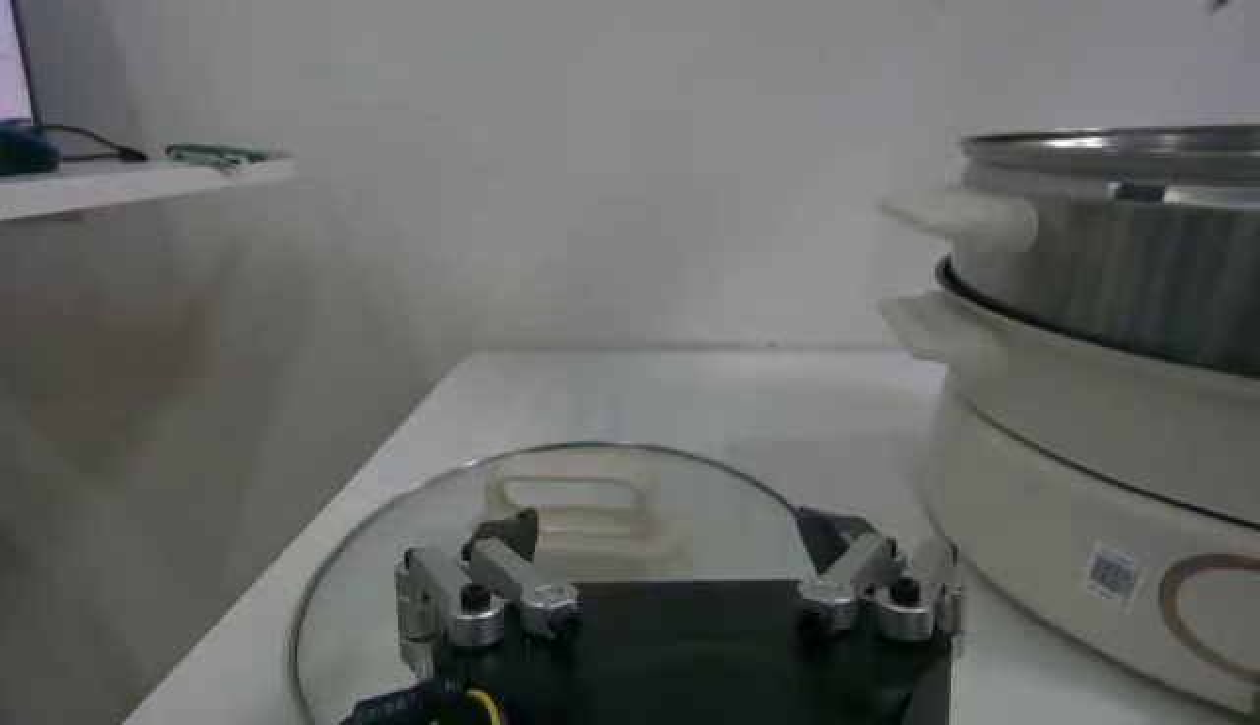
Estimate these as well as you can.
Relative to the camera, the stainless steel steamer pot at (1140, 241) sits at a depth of 0.231 meters.
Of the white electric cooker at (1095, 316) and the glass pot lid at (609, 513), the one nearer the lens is the white electric cooker.
